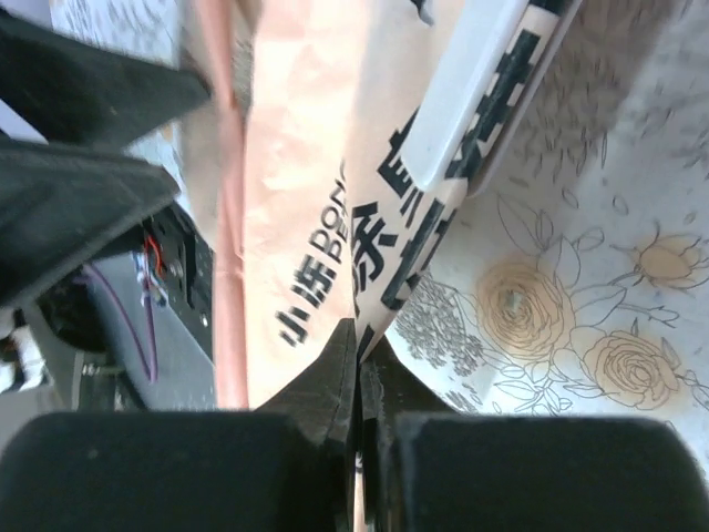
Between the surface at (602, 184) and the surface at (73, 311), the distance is 77.7 centimeters.
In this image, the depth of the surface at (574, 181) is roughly 15.0 centimeters.
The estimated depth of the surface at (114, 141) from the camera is 21.7 centimeters.
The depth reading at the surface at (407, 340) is 22.9 centimeters.
